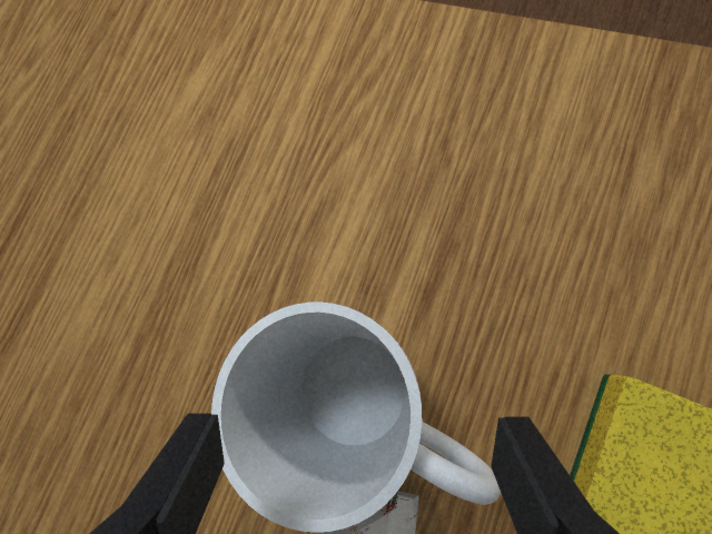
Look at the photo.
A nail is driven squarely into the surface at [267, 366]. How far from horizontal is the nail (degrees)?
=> 4
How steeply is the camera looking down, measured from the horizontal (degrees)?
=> 74
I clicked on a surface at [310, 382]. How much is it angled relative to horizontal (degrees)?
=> 0
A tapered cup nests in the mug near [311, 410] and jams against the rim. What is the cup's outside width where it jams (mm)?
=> 73
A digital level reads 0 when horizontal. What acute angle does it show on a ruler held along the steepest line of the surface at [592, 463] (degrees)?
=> 89
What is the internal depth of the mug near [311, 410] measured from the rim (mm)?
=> 82
